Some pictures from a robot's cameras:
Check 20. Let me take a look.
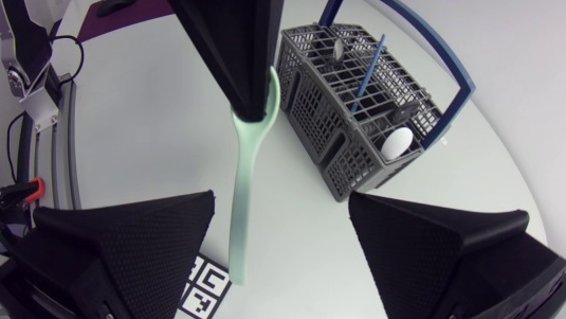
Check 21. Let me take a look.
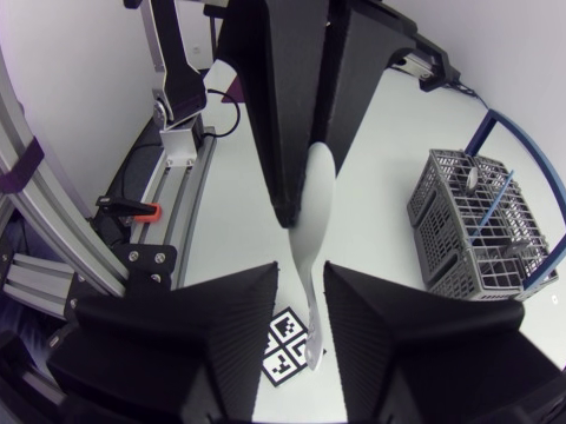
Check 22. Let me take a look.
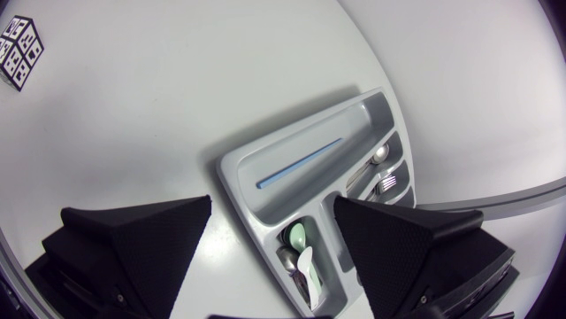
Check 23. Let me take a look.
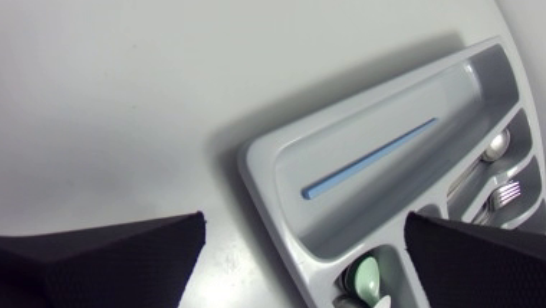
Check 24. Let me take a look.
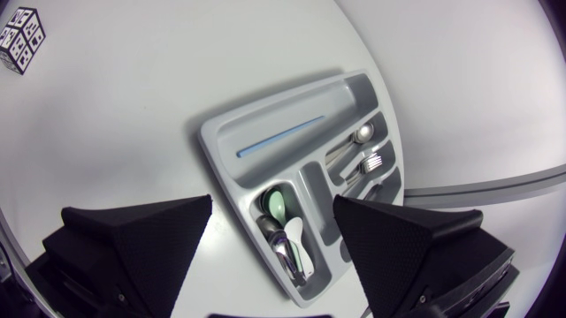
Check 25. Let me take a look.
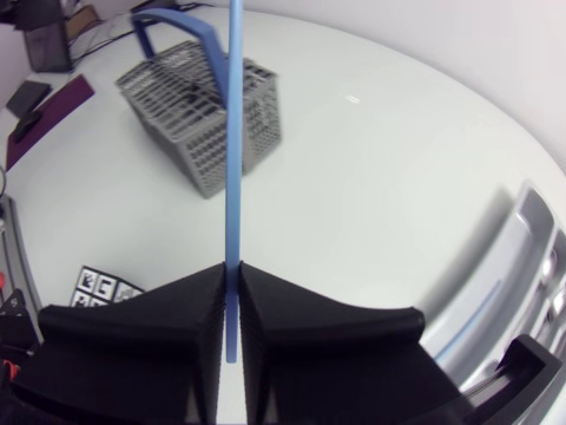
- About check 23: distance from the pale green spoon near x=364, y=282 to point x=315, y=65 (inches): 6.4
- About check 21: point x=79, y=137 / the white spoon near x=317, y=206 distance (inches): 66.5
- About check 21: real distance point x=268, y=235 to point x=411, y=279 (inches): 8.4
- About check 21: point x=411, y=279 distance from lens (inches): 13.1
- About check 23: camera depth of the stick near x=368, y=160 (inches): 9.7
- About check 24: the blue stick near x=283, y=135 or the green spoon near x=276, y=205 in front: green spoon
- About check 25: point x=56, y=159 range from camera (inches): 16.5
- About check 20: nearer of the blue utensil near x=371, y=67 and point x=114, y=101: blue utensil near x=371, y=67
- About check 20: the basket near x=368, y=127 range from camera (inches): 9.0
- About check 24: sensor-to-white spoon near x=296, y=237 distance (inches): 9.5
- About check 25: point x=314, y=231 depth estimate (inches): 12.6
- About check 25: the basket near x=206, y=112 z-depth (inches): 10.3
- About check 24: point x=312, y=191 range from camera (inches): 10.8
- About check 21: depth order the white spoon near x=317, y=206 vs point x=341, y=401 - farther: point x=341, y=401
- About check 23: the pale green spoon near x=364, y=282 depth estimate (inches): 8.3
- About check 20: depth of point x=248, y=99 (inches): 4.2
